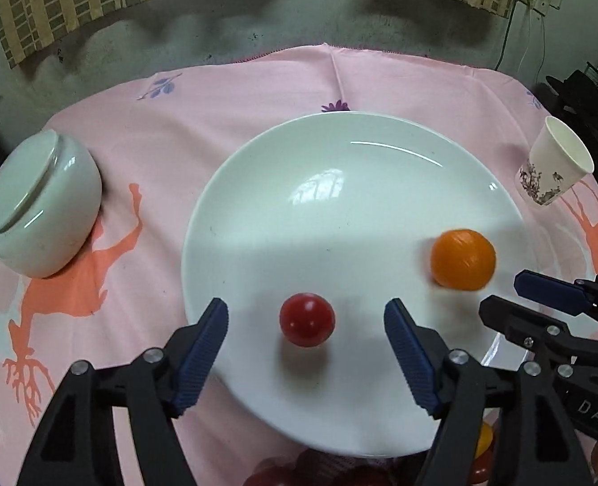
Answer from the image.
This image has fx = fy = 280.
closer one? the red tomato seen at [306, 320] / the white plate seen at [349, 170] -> The red tomato
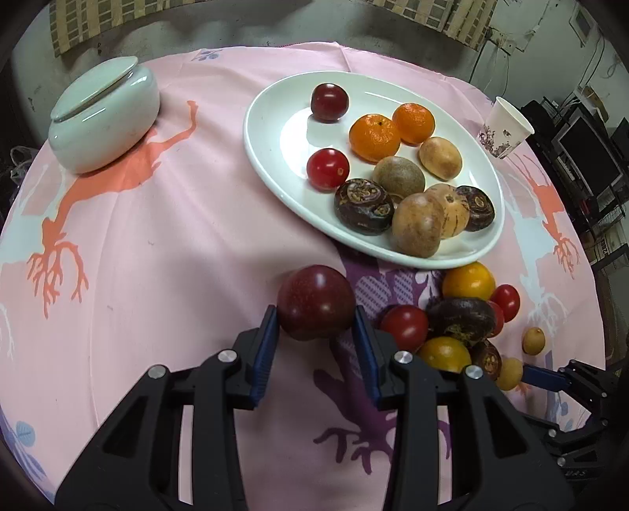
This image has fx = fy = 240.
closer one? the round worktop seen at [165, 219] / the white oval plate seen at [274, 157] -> The round worktop
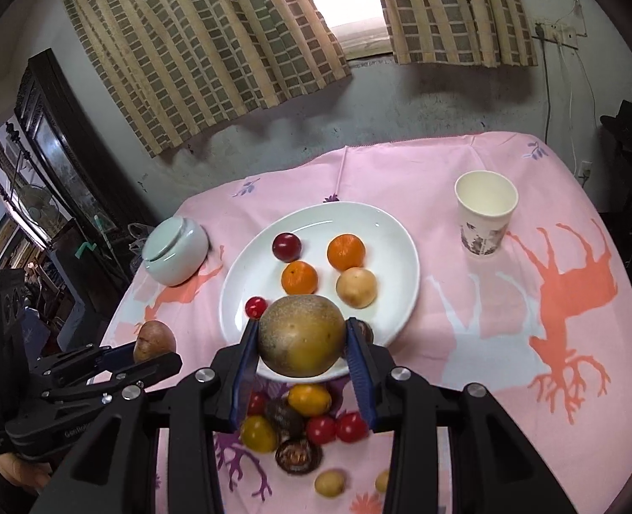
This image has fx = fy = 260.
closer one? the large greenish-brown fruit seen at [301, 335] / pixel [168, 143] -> The large greenish-brown fruit seen at [301, 335]
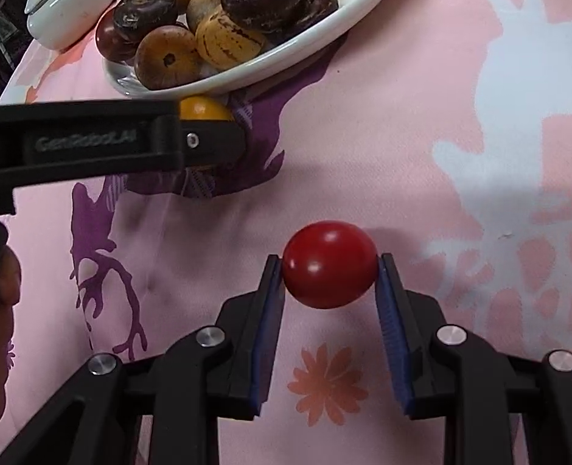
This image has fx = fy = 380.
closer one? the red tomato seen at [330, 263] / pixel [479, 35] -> The red tomato seen at [330, 263]
